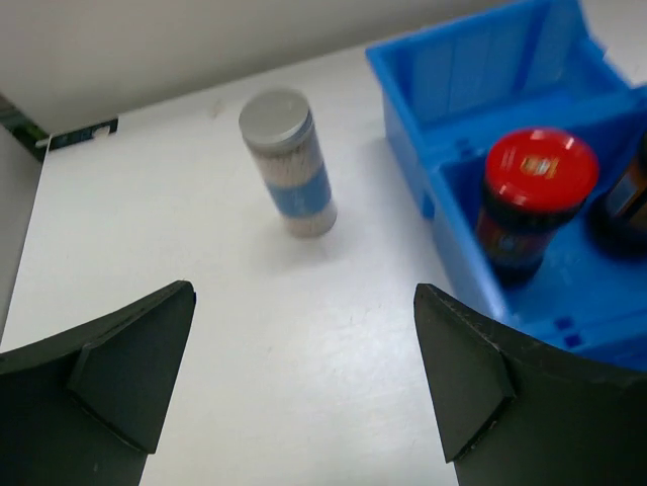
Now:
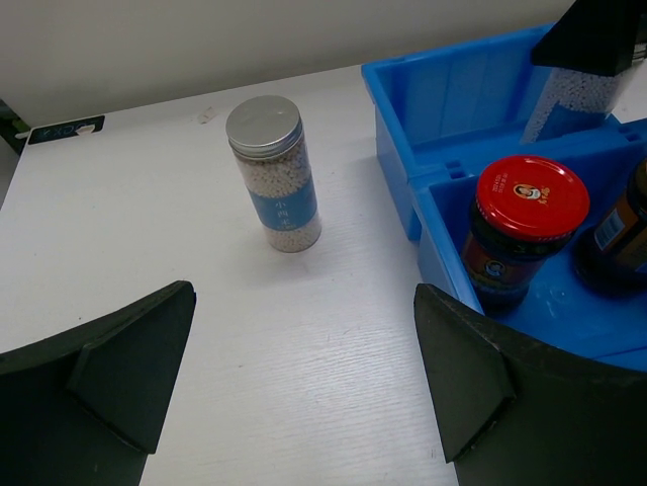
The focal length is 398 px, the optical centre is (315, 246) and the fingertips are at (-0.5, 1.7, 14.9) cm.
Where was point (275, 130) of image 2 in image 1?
[286, 122]
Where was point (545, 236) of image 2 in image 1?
[555, 207]
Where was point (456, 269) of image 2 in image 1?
[470, 246]
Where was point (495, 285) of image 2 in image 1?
[509, 257]
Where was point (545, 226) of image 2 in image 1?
[555, 198]
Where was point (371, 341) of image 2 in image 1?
[392, 318]
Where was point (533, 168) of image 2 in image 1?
[540, 142]
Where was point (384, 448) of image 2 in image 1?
[411, 417]
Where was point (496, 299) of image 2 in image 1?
[511, 271]
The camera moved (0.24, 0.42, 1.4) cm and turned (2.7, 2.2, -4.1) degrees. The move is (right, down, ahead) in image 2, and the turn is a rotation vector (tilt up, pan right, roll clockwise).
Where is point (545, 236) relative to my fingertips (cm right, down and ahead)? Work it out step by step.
Same point in image 1: (555, 207)
Lens distortion: small
Corrected for the turn = (555, 207) rotated by (-2.7, -2.2, 4.1) degrees = (536, 243)
Disparity in x = 536 - 545 = -9 px, too small to triangulate
Estimated depth ≈ 23.5 cm
Right of the camera = (x - centre x) * depth / focal length = (545 - 315) * 23.5 / 398 = 13.6 cm
Down from the camera = (y - centre y) * depth / focal length = (236 - 246) * 23.5 / 398 = -0.6 cm
Offset = (right, down, depth) - fingertips = (13.6, -0.6, 23.5) - (-0.5, 1.7, 14.9) = (14.1, -2.3, 8.6) cm
Is that point where the fingertips would close? no
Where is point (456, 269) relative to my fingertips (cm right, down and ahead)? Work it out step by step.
Same point in image 1: (470, 246)
Lens distortion: small
Corrected for the turn = (470, 246) rotated by (-2.7, -2.2, 4.1) degrees = (452, 275)
Disparity in y = 275 - 269 = 6 px, too small to triangulate
Estimated depth ≈ 25.6 cm
Right of the camera = (x - centre x) * depth / focal length = (456 - 315) * 25.6 / 398 = 9.1 cm
Down from the camera = (y - centre y) * depth / focal length = (269 - 246) * 25.6 / 398 = 1.5 cm
Offset = (right, down, depth) - fingertips = (9.1, 1.5, 25.6) - (-0.5, 1.7, 14.9) = (9.6, -0.2, 10.7) cm
Is that point where the fingertips would close? no
